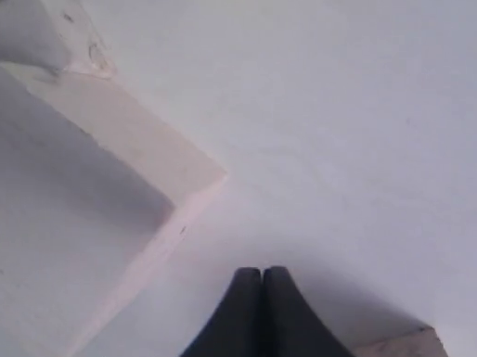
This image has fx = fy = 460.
Does the end effector need a leftward or rightward shift to align with the large cube near x=83, y=190?
1) right
2) left
Answer: 2
How far must the end effector move forward until its tips are level with the large cube near x=83, y=190?
1) 38mm
2) 338mm
3) 79mm
4) 163mm
Answer: 1
Looking through the gripper camera, what's the vertical distance between the gripper's aim line and the large cube near x=83, y=190?
Answer: up by 17mm
